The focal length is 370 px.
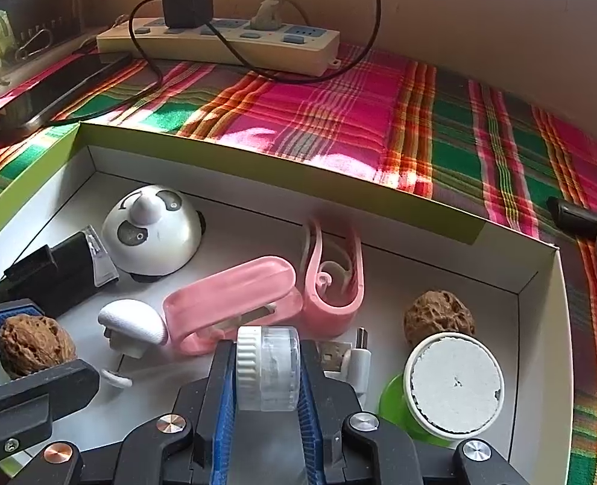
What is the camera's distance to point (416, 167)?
0.214 metres

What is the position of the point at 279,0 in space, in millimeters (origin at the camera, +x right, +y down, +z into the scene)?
(-13, -242, 314)

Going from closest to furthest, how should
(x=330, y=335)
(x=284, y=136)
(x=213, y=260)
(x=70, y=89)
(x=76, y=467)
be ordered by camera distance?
(x=76, y=467) < (x=330, y=335) < (x=213, y=260) < (x=284, y=136) < (x=70, y=89)

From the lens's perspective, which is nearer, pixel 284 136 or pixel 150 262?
pixel 150 262

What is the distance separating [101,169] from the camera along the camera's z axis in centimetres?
18.7

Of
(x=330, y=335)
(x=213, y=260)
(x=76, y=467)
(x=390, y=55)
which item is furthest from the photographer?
(x=390, y=55)

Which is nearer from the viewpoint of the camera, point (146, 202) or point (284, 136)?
point (146, 202)

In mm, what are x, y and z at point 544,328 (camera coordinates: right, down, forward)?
(99, 32, 122)

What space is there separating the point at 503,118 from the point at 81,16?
22.12 inches

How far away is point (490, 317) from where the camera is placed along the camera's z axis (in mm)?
147

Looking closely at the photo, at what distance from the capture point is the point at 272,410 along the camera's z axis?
10.4cm

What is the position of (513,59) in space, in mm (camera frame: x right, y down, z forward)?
(234, -196, 314)

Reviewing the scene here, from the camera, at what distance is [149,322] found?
0.112m

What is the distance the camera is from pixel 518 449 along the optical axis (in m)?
0.104

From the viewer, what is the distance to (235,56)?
291 mm

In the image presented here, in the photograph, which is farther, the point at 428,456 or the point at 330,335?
the point at 330,335

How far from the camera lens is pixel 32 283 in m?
0.115

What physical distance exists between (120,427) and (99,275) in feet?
0.198

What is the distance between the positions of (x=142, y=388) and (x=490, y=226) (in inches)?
5.79

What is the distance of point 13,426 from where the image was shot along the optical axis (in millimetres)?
66

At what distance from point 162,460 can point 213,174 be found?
12.9 cm

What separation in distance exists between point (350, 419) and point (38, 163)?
0.571 ft

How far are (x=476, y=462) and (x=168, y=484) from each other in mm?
65
